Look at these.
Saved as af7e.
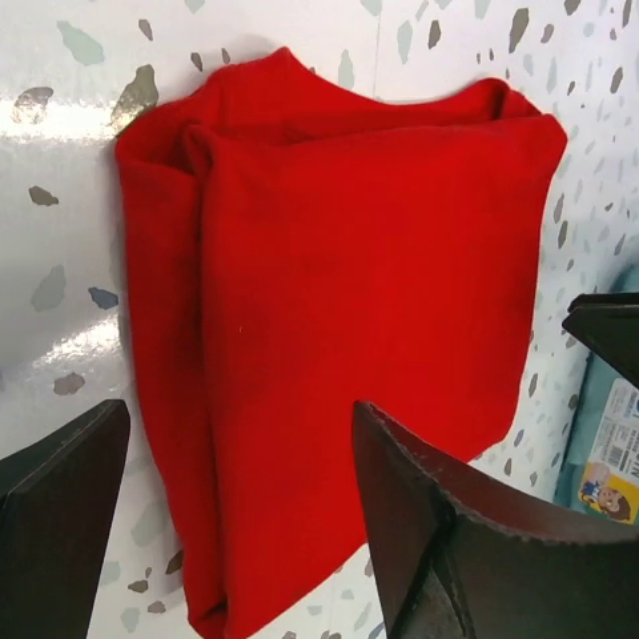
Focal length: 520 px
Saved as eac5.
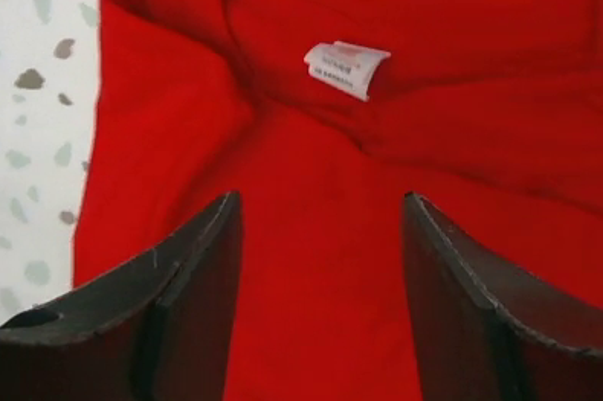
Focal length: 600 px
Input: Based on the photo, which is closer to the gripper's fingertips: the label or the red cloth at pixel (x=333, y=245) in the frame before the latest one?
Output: red cloth
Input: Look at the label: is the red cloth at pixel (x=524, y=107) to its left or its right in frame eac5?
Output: right
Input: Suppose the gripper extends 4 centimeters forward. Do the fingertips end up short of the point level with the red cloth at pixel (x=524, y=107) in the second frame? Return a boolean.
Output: True
